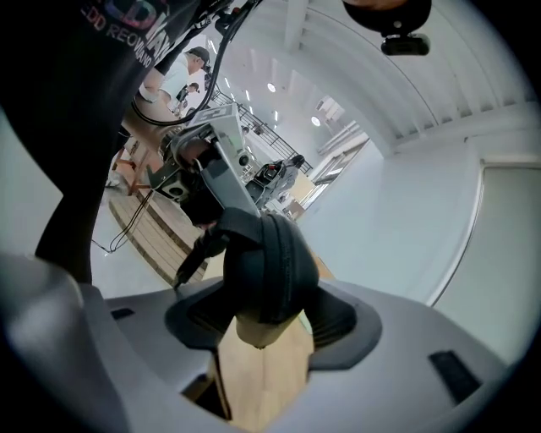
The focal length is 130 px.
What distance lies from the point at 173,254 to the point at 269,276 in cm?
123.0

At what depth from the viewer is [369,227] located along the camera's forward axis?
96.2 cm

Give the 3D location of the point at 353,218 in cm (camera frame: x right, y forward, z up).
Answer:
(90.3, 123.4, -6.1)

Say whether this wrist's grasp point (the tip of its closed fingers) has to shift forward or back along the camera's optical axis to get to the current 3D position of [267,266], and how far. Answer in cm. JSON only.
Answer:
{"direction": "back", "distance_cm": 2.7}

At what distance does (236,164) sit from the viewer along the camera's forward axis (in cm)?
19.1

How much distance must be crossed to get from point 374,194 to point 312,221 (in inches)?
38.13

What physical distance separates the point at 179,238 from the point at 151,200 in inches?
20.94

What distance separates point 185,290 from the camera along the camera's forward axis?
6.8 centimetres

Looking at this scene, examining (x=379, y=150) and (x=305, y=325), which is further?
(x=379, y=150)

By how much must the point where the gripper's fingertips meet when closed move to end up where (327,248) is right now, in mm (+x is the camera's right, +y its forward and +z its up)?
(598, 1118, -310)

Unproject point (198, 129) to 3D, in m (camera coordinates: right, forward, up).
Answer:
(-0.083, 0.121, 0.096)

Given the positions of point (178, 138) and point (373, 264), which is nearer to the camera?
point (178, 138)

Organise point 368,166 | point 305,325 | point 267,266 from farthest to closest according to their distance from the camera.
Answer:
point 368,166 → point 305,325 → point 267,266

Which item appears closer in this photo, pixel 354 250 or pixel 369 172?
pixel 354 250

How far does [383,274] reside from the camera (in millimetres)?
585

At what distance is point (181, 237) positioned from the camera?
1.045 metres

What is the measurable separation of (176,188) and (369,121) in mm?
2182

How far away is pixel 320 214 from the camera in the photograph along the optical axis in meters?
1.930

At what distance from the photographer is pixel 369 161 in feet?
5.922

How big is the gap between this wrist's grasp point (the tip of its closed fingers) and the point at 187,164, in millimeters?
148

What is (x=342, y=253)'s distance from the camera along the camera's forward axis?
101.4 cm

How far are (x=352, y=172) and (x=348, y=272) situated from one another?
2018 millimetres

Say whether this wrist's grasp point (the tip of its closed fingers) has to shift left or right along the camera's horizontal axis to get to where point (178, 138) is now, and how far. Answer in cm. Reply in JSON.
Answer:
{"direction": "left", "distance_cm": 10.1}

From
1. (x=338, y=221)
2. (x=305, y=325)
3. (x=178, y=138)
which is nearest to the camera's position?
(x=178, y=138)

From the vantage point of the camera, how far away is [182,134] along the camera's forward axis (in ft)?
0.395

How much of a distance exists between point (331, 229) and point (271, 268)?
153.0 centimetres

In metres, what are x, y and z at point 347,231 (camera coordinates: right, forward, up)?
(0.783, 1.180, -0.187)
